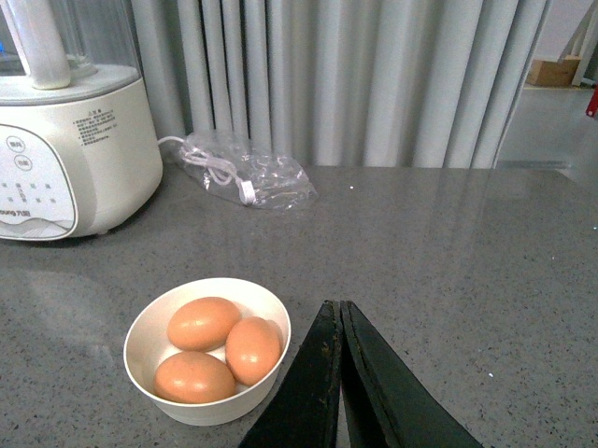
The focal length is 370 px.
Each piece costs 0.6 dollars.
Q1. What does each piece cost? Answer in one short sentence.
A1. Each piece costs 0.6 dollars.

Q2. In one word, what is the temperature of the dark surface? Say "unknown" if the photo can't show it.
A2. Unknown

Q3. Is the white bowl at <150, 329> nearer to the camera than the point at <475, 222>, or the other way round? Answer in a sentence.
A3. Measured from the camera, the closer of the point at <475, 222> and the white bowl at <150, 329> is the white bowl at <150, 329>.

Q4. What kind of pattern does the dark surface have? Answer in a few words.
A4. Fine speckles

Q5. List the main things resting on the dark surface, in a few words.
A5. Bowl of brown eggs, white appliance, bagged white cable

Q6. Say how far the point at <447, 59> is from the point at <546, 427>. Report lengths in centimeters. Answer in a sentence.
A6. distance from the point at <447, 59> to the point at <546, 427> is roughly 51.1 cm

